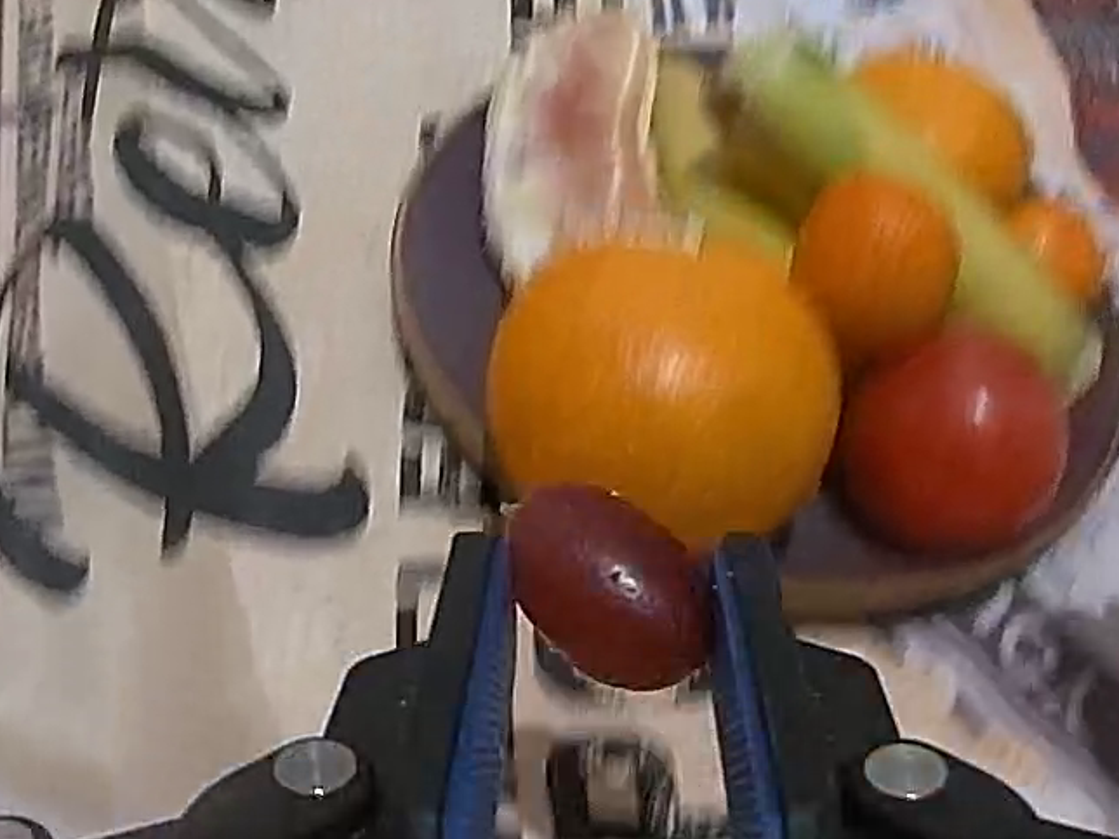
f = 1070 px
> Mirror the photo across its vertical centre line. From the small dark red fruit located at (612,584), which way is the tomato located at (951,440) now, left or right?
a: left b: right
a
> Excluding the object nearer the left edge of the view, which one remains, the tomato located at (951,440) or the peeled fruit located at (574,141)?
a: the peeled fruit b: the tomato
b
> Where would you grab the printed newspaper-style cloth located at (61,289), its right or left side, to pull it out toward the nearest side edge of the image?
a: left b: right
a
